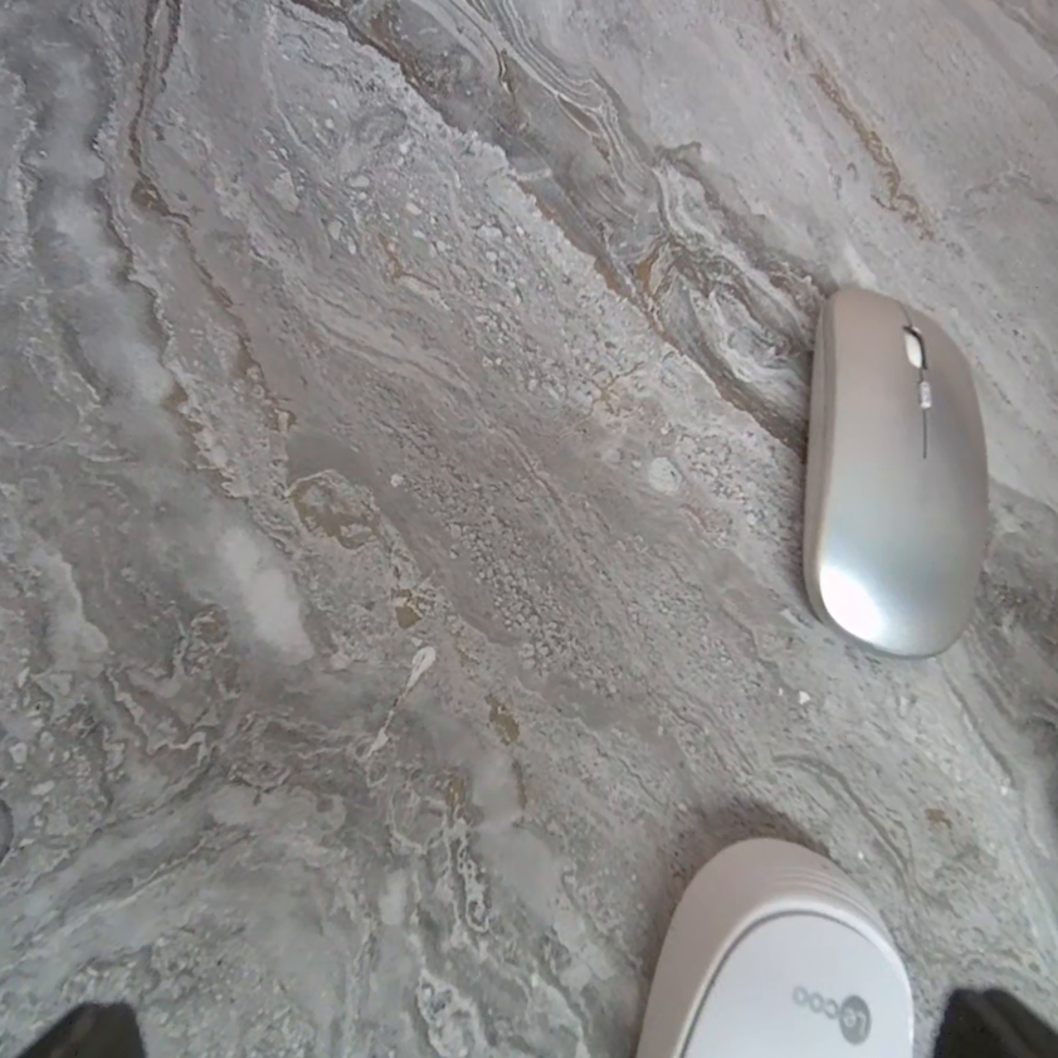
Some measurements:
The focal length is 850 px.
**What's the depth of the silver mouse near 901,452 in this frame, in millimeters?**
241 millimeters

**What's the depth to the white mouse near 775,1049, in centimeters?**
17.5 centimeters

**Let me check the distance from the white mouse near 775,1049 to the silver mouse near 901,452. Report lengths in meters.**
0.149 meters

